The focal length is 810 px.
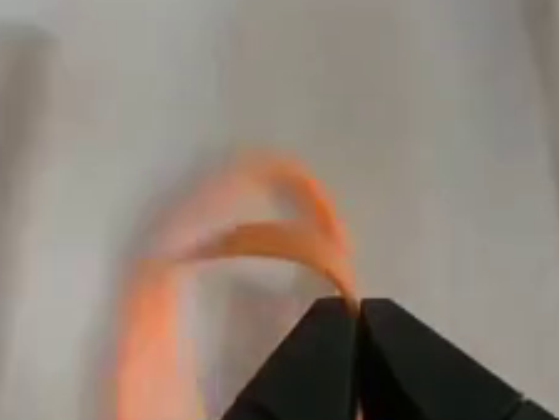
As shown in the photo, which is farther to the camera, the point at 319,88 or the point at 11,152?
the point at 319,88

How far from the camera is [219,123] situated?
0.607 ft

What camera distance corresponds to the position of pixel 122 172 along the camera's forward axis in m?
0.176

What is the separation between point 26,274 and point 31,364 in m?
0.018

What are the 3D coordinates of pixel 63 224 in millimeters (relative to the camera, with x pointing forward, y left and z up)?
(169, 45, -3)

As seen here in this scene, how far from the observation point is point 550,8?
21.7cm

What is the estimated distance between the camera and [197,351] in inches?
6.48

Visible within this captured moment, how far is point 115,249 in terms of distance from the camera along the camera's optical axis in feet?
0.555

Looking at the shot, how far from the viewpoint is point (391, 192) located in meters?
0.186

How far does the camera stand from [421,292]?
17.8 cm

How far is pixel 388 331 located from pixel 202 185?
92 mm

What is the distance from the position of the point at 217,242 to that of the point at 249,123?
0.031 m

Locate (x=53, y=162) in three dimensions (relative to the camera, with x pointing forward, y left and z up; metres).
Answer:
(0.174, 0.049, 0.010)

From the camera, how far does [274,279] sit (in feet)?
0.568

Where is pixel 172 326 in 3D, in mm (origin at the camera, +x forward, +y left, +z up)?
(165, 22, -24)

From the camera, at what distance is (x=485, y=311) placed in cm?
17.9

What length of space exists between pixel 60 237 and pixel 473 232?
92 mm

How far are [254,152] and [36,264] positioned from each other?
5.4 centimetres
